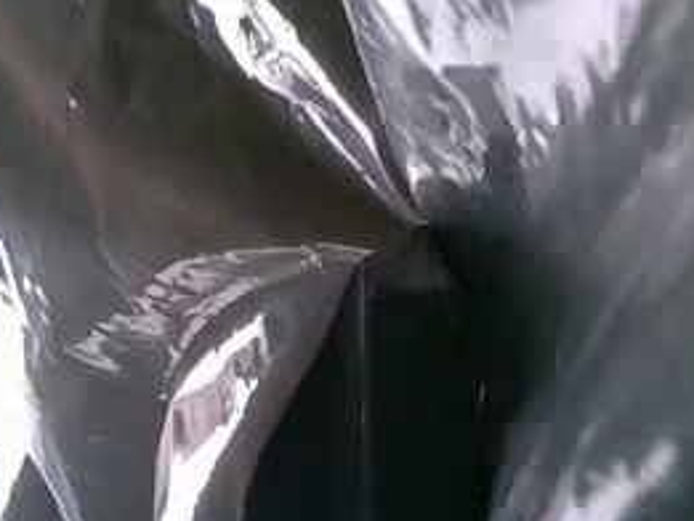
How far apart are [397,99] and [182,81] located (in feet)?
0.121

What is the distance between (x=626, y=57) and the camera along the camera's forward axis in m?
0.080

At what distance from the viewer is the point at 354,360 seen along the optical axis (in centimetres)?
7.9

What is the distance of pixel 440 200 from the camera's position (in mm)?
98

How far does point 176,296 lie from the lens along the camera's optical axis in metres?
0.125

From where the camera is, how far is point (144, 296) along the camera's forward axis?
0.128 meters

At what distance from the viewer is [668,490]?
0.249 ft

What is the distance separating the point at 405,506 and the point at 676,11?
42mm

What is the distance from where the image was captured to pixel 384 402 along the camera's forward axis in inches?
3.07

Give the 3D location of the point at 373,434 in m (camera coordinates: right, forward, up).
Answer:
(0.002, 0.076, -0.013)

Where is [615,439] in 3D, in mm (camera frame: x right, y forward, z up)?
(20, 79, -14)

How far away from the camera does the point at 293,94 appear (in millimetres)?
111

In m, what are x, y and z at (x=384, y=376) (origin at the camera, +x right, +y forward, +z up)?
(0.003, 0.079, -0.009)

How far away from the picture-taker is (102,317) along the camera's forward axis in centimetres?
13.3

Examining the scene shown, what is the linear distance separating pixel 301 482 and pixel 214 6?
64 mm
